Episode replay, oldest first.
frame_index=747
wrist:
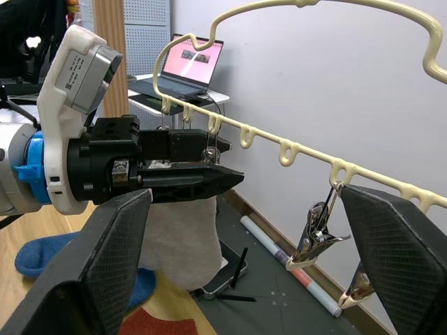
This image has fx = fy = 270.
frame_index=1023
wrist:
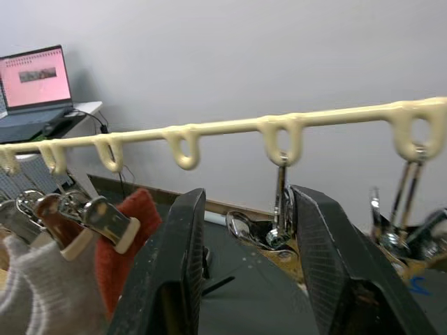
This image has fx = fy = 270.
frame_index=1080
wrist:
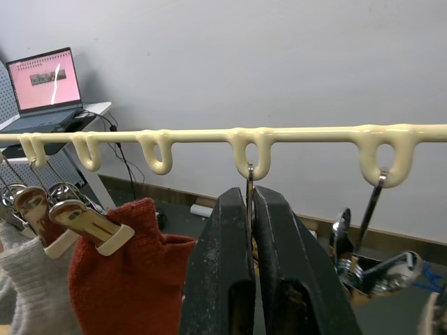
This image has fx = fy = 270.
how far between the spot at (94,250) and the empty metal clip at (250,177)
86 millimeters

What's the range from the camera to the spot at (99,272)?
135 millimeters

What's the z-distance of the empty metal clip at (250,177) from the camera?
109 millimeters

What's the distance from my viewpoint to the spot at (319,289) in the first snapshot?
1026 millimeters

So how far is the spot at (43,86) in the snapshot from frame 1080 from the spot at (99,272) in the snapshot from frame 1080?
1200 millimeters

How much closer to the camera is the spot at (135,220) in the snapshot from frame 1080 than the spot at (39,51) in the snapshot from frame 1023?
884 millimeters

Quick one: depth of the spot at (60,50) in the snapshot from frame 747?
149 millimeters

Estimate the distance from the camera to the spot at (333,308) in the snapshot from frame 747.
982 millimeters

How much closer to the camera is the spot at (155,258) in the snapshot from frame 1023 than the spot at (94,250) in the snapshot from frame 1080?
68 millimeters

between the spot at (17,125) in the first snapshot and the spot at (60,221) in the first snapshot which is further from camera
the spot at (60,221) in the first snapshot

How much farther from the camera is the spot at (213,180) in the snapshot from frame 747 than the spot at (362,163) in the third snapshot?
98 millimeters

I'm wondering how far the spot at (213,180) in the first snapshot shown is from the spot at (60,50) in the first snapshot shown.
119 millimeters

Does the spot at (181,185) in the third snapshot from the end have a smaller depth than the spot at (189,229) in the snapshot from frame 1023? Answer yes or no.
no

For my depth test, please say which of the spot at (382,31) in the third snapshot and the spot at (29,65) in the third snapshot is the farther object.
the spot at (29,65) in the third snapshot

